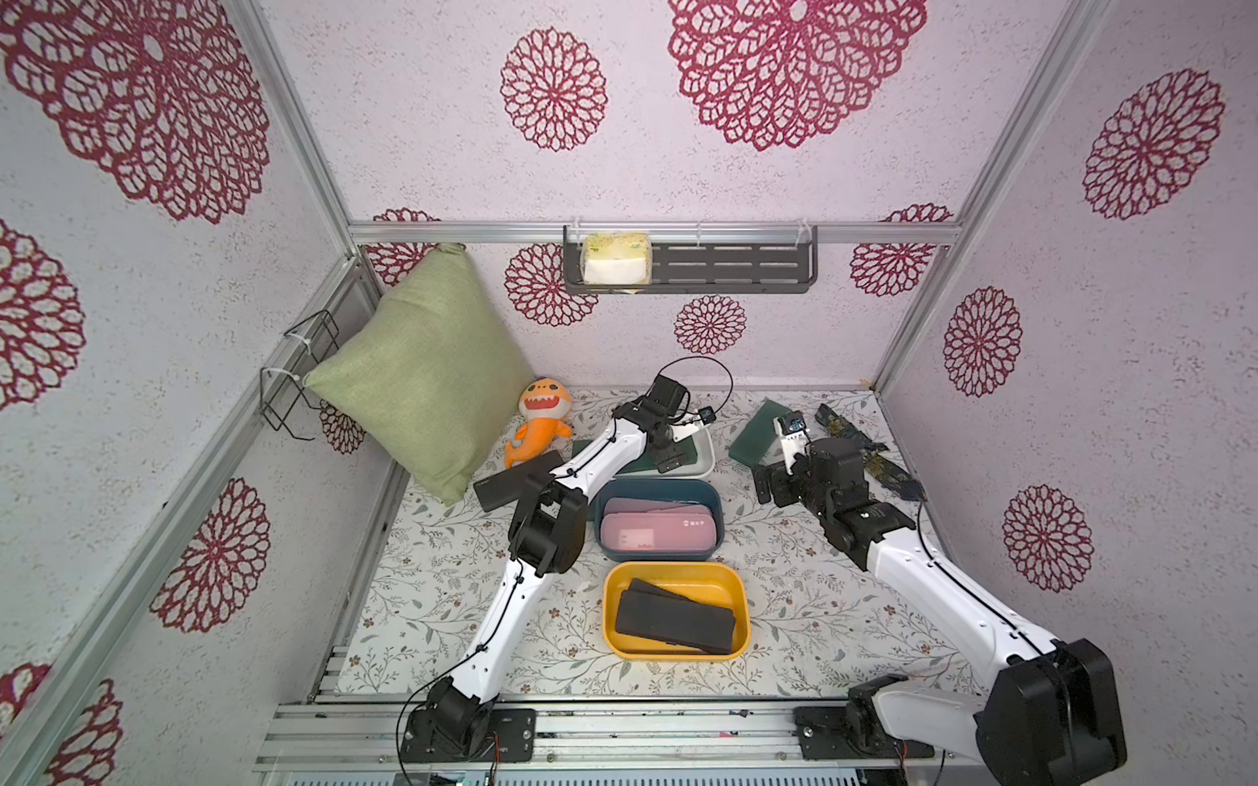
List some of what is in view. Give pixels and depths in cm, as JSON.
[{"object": "yellow storage box", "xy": [654, 610], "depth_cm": 83.4}, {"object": "green square pillow", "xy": [428, 365], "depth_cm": 59.3}]
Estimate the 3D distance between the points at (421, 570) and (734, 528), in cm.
62.1
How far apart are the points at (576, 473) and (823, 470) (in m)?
0.334
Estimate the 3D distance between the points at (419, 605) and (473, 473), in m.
0.294
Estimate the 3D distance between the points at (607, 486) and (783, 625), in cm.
42.4
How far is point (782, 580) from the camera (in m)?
0.919
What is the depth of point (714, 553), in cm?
94.6
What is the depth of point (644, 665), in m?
0.828
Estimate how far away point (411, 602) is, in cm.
89.2
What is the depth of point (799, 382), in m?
1.276
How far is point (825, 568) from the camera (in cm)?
93.8
